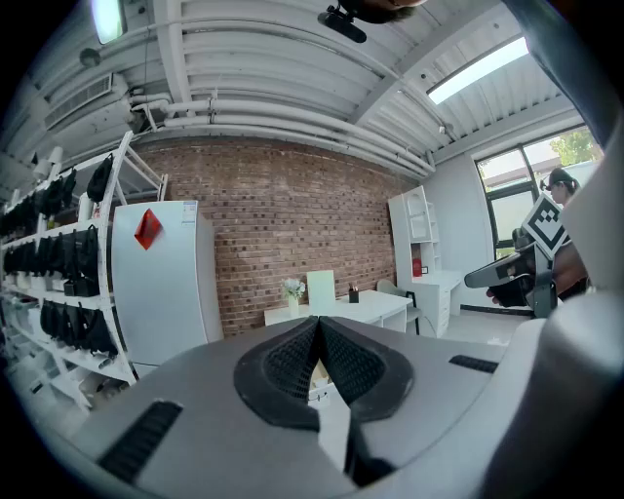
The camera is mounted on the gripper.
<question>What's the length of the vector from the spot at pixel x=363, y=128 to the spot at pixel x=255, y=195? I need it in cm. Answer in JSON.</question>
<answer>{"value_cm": 159.7}</answer>
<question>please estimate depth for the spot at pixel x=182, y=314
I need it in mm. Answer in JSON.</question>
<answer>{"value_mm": 495}</answer>
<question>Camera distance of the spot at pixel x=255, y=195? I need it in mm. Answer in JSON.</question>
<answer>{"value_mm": 1201}</answer>
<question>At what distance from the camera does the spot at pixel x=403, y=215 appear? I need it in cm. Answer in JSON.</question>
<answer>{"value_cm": 163.3}</answer>
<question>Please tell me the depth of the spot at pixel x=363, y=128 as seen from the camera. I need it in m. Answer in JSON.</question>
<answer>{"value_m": 1.510}</answer>
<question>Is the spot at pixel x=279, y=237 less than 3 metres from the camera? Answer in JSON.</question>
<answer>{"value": true}</answer>
